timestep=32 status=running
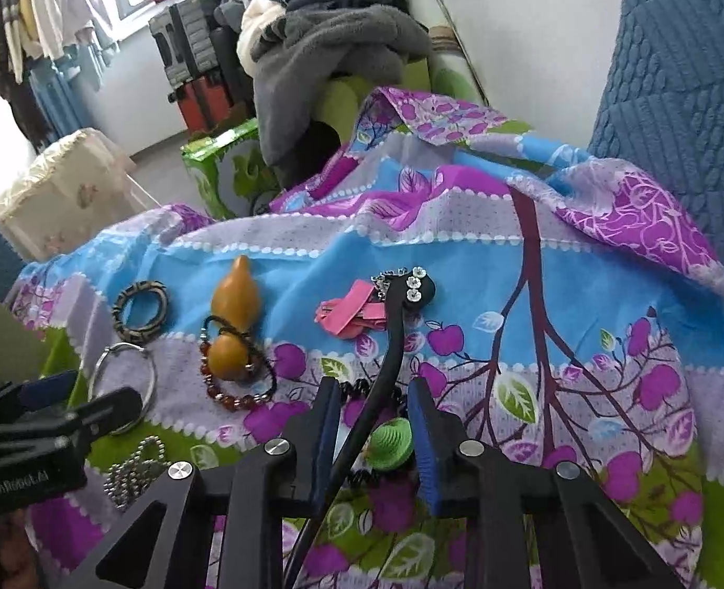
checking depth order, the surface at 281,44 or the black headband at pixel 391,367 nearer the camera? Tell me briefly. That's the black headband at pixel 391,367.
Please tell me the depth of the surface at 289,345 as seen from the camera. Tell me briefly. Its depth is about 6.3 inches.
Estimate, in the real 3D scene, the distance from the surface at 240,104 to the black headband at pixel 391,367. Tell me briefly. Approximately 29.5 inches.
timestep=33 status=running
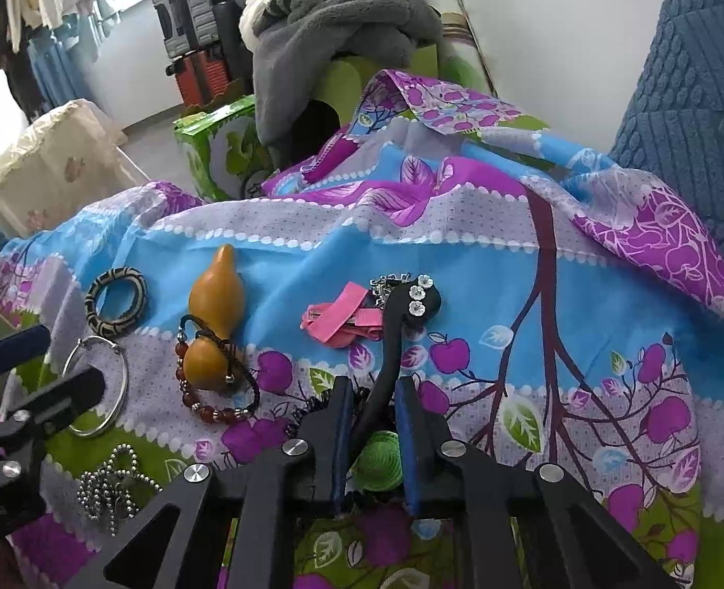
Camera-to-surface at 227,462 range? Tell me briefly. About 4.5 inches from the camera.
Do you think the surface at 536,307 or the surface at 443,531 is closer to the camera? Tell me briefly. the surface at 443,531
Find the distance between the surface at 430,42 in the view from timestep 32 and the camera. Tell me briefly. It's 16.2 inches away.
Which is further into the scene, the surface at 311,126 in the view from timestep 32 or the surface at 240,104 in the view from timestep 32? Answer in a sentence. The surface at 240,104 in the view from timestep 32 is the farther one.
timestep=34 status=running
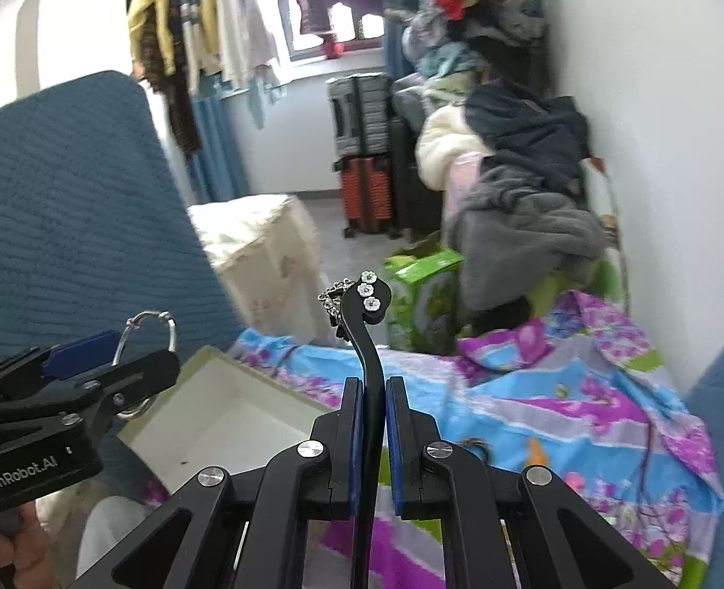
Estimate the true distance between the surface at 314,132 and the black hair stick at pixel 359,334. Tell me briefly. approx 88.1 inches
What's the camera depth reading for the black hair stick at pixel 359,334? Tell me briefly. It's 5.0 inches away.
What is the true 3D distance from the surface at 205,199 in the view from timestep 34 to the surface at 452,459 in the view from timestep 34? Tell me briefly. I get 100.9 inches.
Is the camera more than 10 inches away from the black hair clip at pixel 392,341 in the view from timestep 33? no
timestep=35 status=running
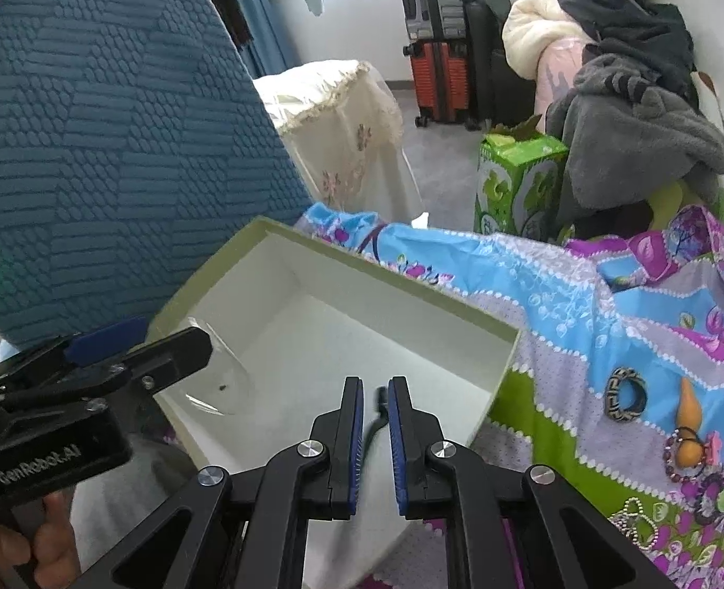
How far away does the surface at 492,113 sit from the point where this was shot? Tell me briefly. That's 44.8 inches.
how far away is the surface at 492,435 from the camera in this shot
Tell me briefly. 8.1 inches, roughly.
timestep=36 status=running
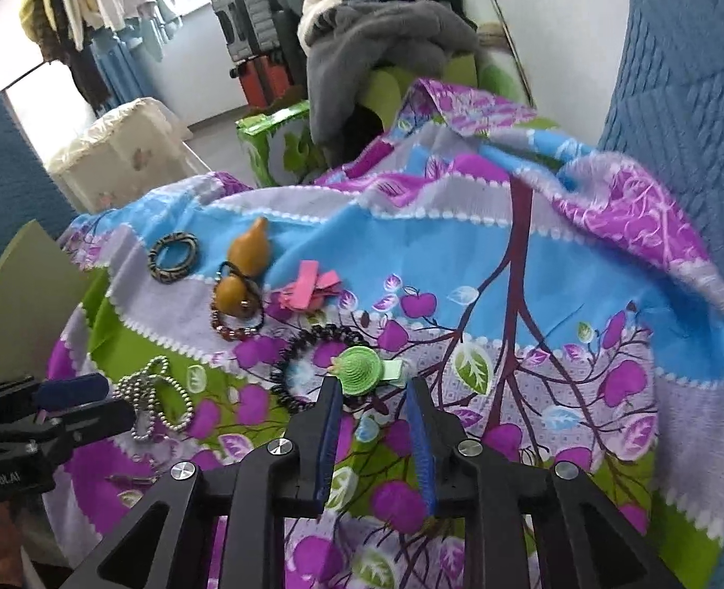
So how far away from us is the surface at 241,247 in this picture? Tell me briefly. I'd estimate 7.9 inches.
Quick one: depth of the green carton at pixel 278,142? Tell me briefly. 25.1 inches or so.
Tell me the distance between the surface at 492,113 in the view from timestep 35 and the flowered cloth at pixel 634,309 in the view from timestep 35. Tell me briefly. My estimate is 45.0 inches.
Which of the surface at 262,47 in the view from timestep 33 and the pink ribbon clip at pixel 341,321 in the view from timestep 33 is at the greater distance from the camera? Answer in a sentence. The surface at 262,47 in the view from timestep 33 lies farther out.
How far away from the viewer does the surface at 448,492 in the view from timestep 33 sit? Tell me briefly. Approximately 2.4 inches.
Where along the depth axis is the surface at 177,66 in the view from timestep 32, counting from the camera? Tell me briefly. 37.9 inches, roughly.
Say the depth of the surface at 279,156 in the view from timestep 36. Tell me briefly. I'd estimate 25.8 inches.
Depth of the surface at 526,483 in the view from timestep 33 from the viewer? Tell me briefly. The depth is 2.3 inches.
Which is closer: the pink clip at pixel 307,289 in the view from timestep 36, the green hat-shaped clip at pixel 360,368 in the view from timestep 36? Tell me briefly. The green hat-shaped clip is nearer the lens.
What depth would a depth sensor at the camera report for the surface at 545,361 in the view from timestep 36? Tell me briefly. I'd estimate 5.6 inches.
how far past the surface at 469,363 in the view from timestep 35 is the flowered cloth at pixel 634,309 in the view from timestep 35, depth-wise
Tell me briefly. My estimate is 4.5 inches.
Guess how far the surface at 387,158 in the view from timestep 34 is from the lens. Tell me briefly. 56.3 inches.
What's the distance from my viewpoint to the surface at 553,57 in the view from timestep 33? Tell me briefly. I'd say 11.0 inches.
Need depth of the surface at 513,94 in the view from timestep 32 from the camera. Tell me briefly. Maybe 16.0 inches.
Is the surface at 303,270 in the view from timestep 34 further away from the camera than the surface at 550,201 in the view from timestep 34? yes
